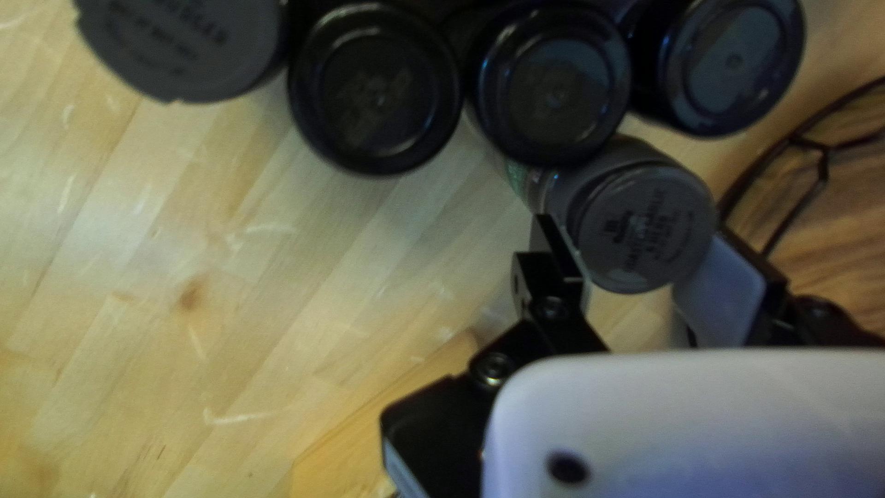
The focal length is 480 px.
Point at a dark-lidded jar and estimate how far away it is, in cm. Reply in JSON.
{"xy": [628, 203], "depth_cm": 13.3}
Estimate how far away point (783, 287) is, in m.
0.123
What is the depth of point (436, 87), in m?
0.122
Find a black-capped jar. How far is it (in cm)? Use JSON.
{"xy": [373, 71], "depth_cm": 11.8}
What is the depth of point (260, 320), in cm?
26.5
